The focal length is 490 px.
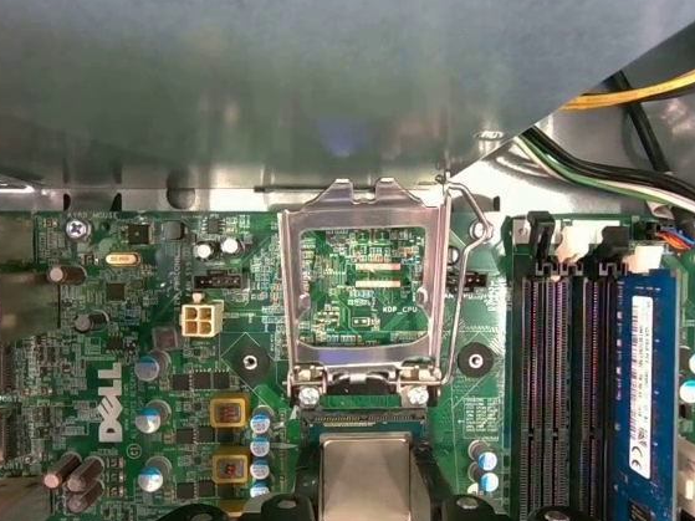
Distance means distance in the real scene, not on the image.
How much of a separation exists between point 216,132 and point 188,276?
0.08 meters

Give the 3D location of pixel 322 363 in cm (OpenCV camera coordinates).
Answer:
(-0.8, 3.3, 15.8)

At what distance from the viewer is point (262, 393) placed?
161mm

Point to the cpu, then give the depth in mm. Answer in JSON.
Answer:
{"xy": [366, 483], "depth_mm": 154}

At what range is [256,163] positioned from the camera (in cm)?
12.5

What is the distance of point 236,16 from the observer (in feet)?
0.16

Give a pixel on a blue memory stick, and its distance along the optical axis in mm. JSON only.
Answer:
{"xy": [643, 392], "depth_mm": 145}

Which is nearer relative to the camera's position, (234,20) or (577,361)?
(234,20)

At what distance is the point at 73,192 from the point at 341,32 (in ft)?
0.48

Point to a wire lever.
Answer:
[456,311]

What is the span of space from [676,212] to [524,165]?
52 mm

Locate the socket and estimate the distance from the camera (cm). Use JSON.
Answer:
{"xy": [364, 419], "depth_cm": 15.9}

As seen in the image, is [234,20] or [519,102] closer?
[234,20]

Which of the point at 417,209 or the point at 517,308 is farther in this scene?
the point at 517,308

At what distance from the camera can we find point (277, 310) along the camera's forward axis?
0.532 ft

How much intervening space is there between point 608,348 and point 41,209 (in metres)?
0.20

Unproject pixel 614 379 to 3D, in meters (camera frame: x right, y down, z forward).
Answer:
(0.088, 0.039, 0.160)

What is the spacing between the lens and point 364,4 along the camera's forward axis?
0.05m

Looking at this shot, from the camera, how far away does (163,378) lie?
160mm

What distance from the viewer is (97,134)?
0.312 ft

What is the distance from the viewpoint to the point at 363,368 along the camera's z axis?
0.522ft
